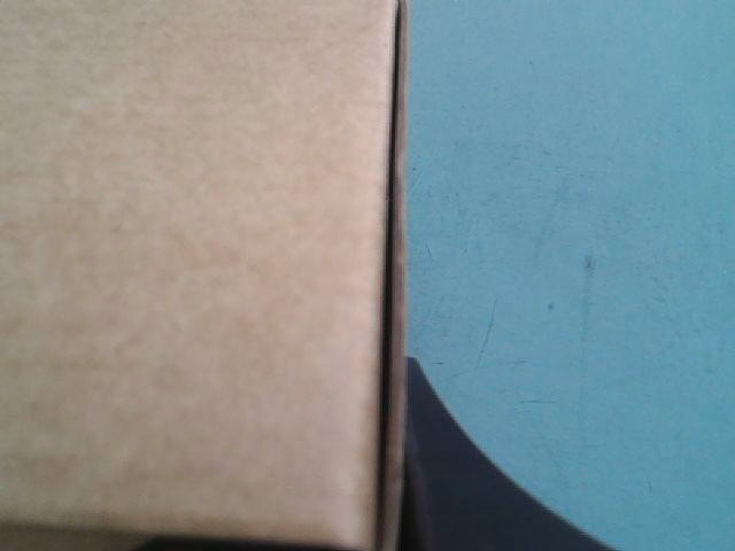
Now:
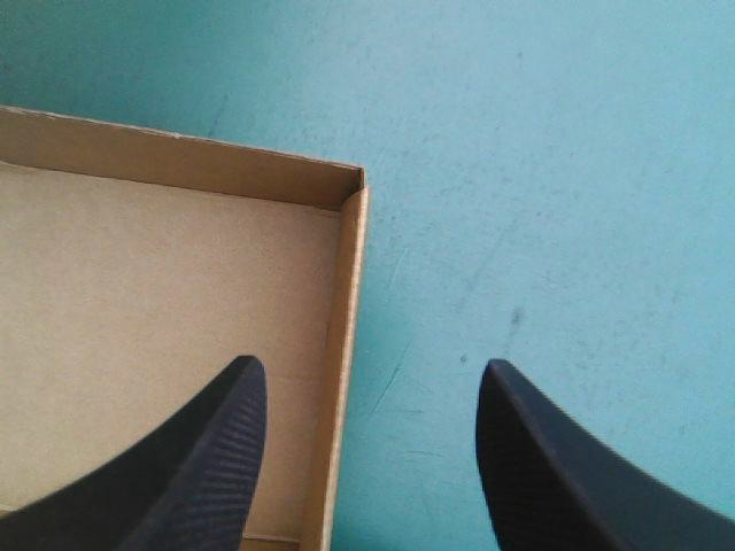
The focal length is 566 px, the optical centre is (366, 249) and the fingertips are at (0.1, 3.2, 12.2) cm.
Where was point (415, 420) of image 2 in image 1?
[519, 371]
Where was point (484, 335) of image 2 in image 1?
[564, 283]
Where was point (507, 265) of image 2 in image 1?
[567, 221]
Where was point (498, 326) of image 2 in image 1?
[575, 273]
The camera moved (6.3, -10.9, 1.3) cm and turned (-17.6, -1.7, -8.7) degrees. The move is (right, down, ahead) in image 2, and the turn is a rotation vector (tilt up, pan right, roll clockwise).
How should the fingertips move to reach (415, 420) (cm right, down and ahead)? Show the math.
Same point in image 1: (519, 371)
Lens distortion: small
Without the rotation = (519, 371) rotated by (17.6, 1.7, 8.7) degrees = (526, 219)
Disparity in y = 219 - 420 = -201 px
Pixels from centre = 219 - 249 = -30 px
Depth = (focal length × move down - pixels from centre × move ahead) / disparity = (566 × (-10.9) - (-30) × 1.3) / (-201) = (-6169.4 - (-39)) / (-201) = -6130.4 / (-201) = 30.5 cm
Right of the camera = (x - centre x) × depth / focal length = (415 - 366) × 30.5 / 566 = 2.6 cm
Down from the camera = (y - centre y) × depth / focal length = (420 - 249) × 30.5 / 566 = 9.2 cm
From the fingertips = (right, down, depth) - fingertips = (2.6, 9.2, 30.5) - (0.1, 3.2, 12.2) = (2.5, 6.0, 18.3) cm
Would the fingertips close on that exact spot? no
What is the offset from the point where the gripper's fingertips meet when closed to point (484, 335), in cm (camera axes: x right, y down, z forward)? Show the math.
Same point in image 1: (564, 283)
Lens distortion: small
Without the rotation = (564, 283) rotated by (17.6, 1.7, 8.7) degrees = (593, 139)
Disparity in y = 139 - 335 = -196 px
Pixels from centre = 139 - 249 = -110 px
Depth = (focal length × move down - pixels from centre × move ahead) / disparity = (566 × (-10.9) - (-110) × 1.3) / (-196) = (-6169.4 - (-143)) / (-196) = -6026.4 / (-196) = 30.7 cm
Right of the camera = (x - centre x) × depth / focal length = (484 - 366) × 30.7 / 566 = 6.4 cm
Down from the camera = (y - centre y) × depth / focal length = (335 - 249) × 30.7 / 566 = 4.7 cm
From the fingertips = (right, down, depth) - fingertips = (6.4, 4.7, 30.7) - (0.1, 3.2, 12.2) = (6.3, 1.5, 18.5) cm
Would the fingertips close on that exact spot? no
